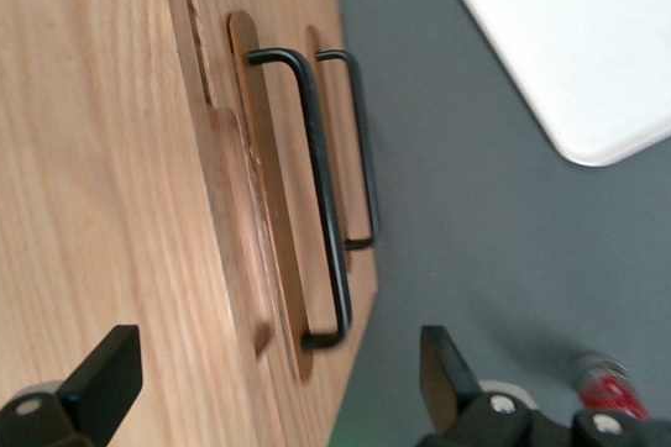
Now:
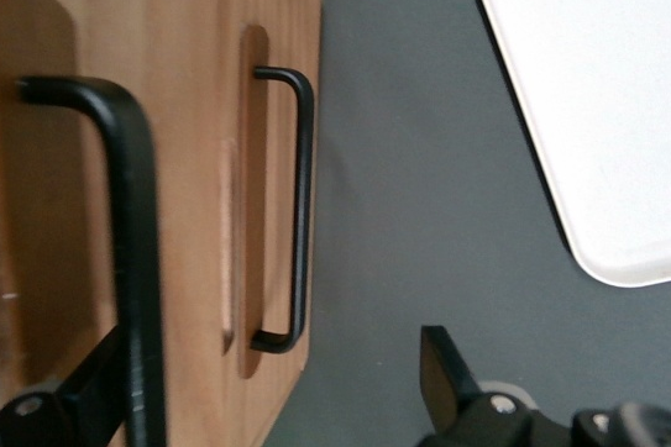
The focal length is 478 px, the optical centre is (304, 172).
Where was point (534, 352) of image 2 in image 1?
[549, 234]
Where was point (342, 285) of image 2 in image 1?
[394, 219]
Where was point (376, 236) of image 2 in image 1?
[411, 174]
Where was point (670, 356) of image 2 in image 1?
[647, 210]
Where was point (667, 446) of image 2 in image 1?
on the gripper
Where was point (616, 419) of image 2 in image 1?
on the gripper
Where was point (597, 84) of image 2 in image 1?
[547, 24]
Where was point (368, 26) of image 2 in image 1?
[374, 19]
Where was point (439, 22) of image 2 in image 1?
[425, 6]
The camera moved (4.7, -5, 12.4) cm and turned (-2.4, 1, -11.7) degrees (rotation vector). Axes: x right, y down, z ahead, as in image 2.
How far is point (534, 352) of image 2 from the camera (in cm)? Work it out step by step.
Match in image 1: (549, 234)
Lens distortion: small
Corrected for the turn = (549, 234) rotated by (2.4, -1, 11.7) degrees = (522, 260)
Shift in y = 260 - 352 = -92 px
Pixels from centre = 260 - 172 = 88 px
Depth = (focal length * move down - pixels from centre * move ahead) / shift = (478 * (-5) - 88 * 12.4) / (-92) = (-2390 - 1091.2) / (-92) = -3481.2 / (-92) = 37.8 cm
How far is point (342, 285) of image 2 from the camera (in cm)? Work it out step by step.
Match in image 1: (394, 219)
Lens distortion: small
Corrected for the turn = (394, 219) rotated by (2.4, -1, 11.7) degrees = (376, 215)
Shift in y = 215 - 285 = -70 px
Pixels from centre = 215 - 172 = 43 px
Depth = (focal length * move down - pixels from centre * move ahead) / shift = (478 * (-5) - 43 * 12.4) / (-70) = (-2390 - 533.2) / (-70) = -2923.2 / (-70) = 41.8 cm
